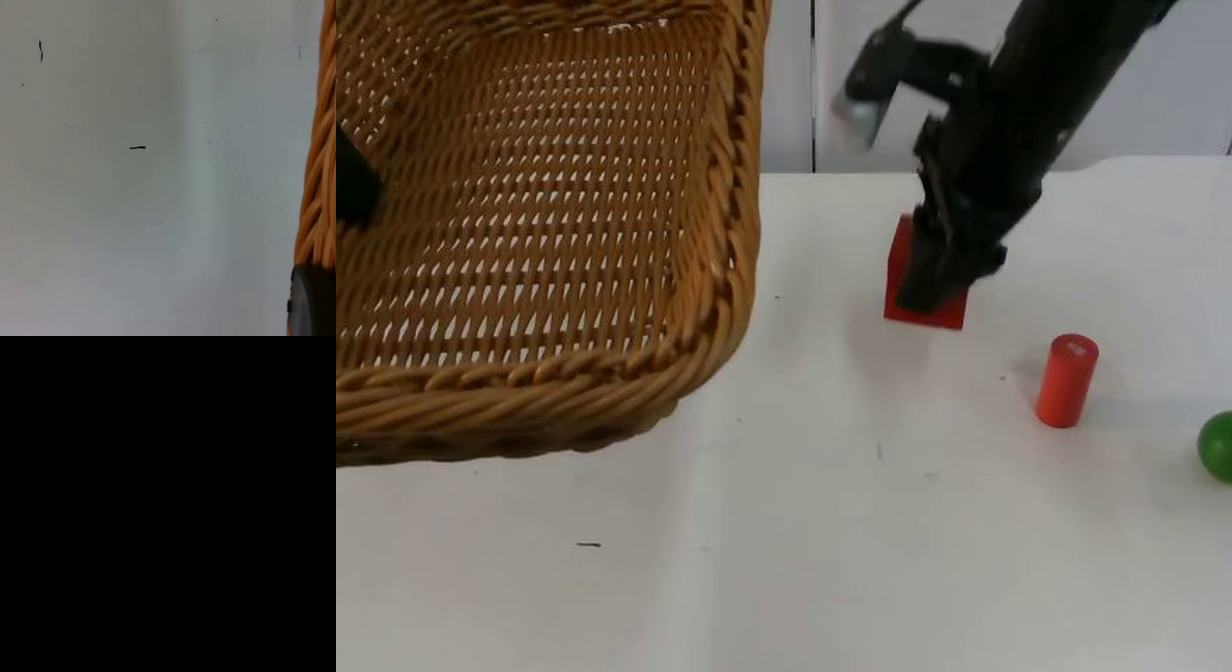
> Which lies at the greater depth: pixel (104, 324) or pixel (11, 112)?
pixel (104, 324)
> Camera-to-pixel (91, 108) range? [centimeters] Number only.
33.6
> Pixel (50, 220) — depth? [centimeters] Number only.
33.3
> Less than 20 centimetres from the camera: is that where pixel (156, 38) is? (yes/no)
No
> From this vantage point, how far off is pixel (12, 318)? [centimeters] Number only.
32.9
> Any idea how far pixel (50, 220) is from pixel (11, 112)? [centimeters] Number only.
8.6
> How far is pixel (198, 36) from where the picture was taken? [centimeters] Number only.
37.0
